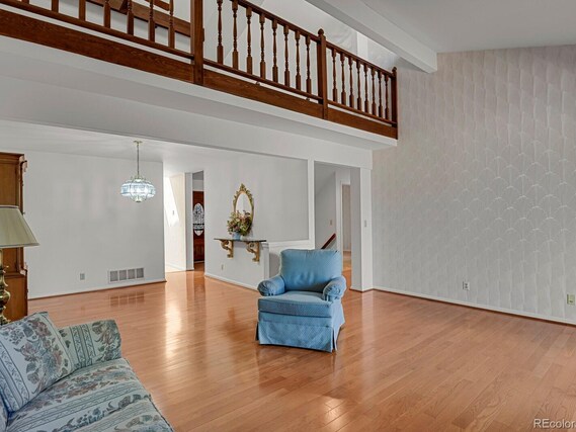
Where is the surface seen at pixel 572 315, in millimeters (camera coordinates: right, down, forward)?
(3290, 1149, 4316)

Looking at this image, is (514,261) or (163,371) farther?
(514,261)

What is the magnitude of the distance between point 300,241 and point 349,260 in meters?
4.45

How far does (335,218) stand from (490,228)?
5132 millimetres

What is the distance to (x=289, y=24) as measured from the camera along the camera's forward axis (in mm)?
3885

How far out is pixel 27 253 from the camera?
5.71m

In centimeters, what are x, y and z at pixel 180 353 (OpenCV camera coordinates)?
(-103, 132, 343)

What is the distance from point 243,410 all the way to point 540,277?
4023mm

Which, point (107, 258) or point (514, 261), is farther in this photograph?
point (107, 258)

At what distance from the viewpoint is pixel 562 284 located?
438 centimetres

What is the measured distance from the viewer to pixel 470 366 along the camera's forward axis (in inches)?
124

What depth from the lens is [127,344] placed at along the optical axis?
3.67m

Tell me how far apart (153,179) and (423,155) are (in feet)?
16.2

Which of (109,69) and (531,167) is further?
(531,167)

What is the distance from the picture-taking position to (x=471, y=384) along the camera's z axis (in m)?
2.81

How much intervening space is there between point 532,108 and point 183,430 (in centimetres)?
503

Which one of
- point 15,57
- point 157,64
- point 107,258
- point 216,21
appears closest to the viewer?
point 15,57

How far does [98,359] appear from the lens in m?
2.09

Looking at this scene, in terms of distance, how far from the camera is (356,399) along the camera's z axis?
2584 millimetres

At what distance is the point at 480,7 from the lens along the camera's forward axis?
348cm

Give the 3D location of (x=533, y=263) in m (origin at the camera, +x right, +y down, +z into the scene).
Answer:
(3.03, 0.59, 4.58)

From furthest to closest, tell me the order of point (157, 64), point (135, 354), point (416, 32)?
point (416, 32), point (135, 354), point (157, 64)

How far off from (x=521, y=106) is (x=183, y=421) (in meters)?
5.01
